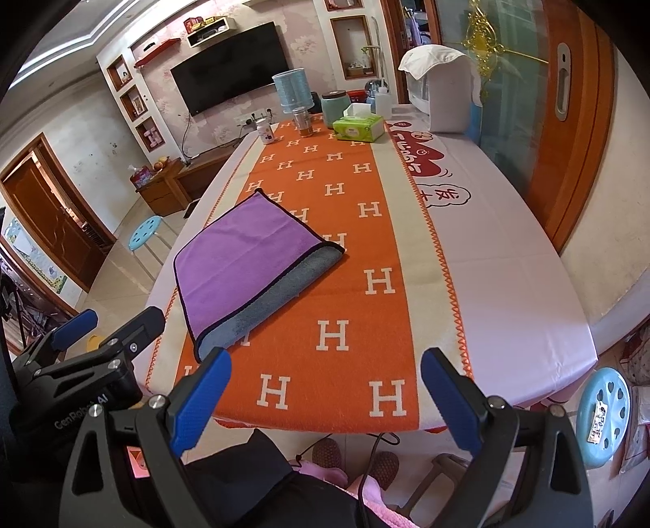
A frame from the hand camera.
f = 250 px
depth to the spot at pixel x=441, y=121	598 mm.
the spot at pixel x=255, y=165 depth from viewpoint	740 mm.
true distance the spot at pixel x=388, y=375 to the spot at pixel x=441, y=121	743 mm.
the spot at pixel x=394, y=479 to the spot at pixel x=222, y=407 depth separation	410 mm.
the spot at pixel x=199, y=324 distance to camera	394 mm.
d_depth(the spot at pixel x=335, y=87, the spot at pixel x=388, y=375)	1470 mm.
